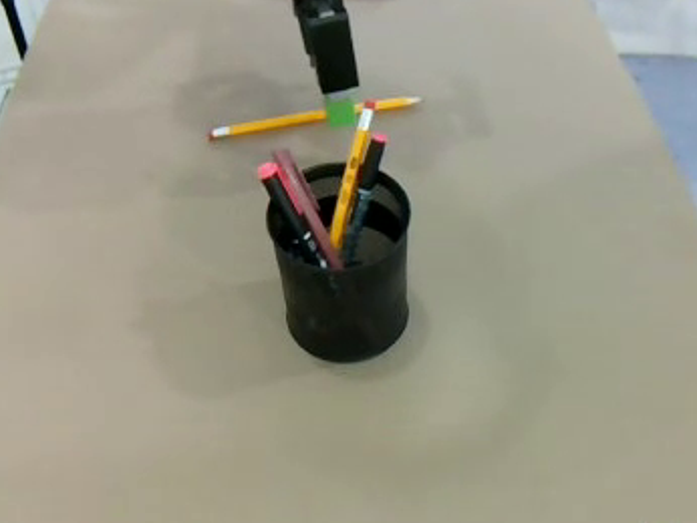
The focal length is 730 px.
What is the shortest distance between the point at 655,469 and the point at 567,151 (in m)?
0.282

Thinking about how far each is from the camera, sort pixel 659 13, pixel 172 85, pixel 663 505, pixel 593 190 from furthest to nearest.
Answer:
pixel 659 13 > pixel 172 85 > pixel 593 190 > pixel 663 505

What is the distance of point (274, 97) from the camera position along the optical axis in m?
0.644

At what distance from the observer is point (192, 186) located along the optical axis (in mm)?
578

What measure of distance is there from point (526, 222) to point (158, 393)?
292 millimetres

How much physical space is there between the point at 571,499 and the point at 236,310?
0.254m

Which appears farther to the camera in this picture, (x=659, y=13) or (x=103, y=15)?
(x=659, y=13)

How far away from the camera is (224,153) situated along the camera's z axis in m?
0.600

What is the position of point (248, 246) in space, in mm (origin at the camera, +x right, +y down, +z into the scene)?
(-73, -12, 535)

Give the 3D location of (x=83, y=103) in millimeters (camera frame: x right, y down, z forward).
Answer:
(-253, -154, 659)

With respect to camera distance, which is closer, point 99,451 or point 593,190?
point 99,451

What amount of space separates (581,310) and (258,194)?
0.850ft

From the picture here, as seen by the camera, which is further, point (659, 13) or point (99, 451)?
point (659, 13)

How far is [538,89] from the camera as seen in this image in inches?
25.12

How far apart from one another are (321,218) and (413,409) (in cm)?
13.1

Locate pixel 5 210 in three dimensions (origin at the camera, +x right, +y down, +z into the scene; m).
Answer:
(-0.293, -0.050, 0.579)

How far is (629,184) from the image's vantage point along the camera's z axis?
1.841 feet

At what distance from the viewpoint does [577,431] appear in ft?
1.407

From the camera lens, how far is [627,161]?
0.576 meters

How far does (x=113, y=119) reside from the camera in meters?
0.641

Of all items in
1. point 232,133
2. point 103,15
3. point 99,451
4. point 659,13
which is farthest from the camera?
point 659,13

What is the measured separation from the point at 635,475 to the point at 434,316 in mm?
169

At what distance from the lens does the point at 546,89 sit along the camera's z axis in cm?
63.8
